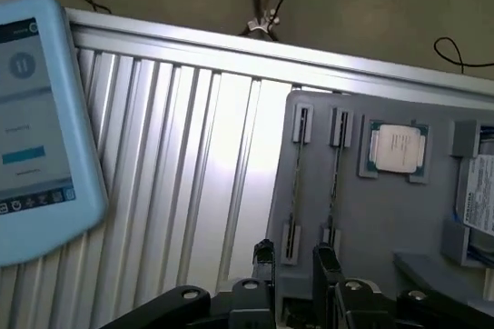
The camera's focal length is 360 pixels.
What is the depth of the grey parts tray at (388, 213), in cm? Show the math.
True size ≈ 16.7 cm
Opposite edges: (275, 193), (450, 214)
Size in pixels = √((450 - 275)² + (214 - 193)²) = 176 px
Distance = focal length × true size / size in pixels = 360 × 16.7 / 176 = 34.2 cm
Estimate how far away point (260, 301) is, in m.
0.099
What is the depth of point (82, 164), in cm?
30.9
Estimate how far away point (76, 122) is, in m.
0.308
